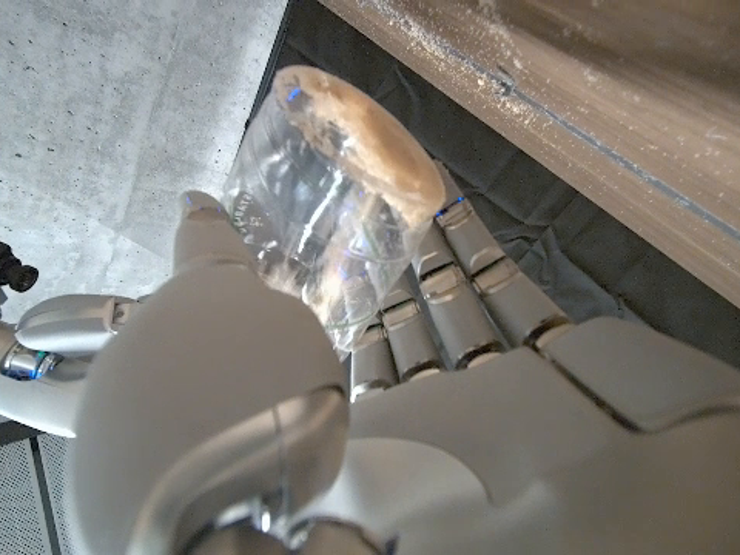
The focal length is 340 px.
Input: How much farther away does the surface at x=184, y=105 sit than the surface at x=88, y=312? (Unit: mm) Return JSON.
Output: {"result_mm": 516}
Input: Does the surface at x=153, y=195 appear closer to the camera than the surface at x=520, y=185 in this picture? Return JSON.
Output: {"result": false}
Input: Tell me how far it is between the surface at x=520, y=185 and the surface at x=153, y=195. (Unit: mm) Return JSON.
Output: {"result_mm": 765}
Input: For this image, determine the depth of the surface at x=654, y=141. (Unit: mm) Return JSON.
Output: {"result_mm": 151}
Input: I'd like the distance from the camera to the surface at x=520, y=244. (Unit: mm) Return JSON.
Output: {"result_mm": 519}
